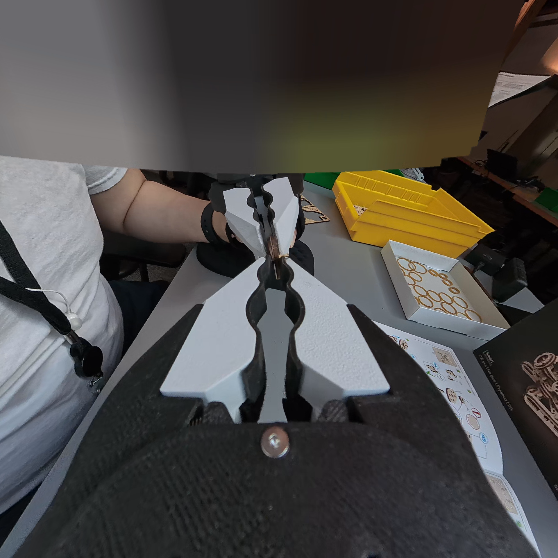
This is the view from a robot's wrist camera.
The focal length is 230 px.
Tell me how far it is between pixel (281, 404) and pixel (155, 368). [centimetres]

Roughly 19.5 cm

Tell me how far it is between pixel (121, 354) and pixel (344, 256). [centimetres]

Roughly 39.9 cm

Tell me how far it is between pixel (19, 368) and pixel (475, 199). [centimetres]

Roughly 399.5 cm

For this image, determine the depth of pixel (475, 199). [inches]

Roughly 116.1 in

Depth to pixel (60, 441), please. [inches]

Roughly 9.6 in

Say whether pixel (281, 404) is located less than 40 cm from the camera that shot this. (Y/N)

Y

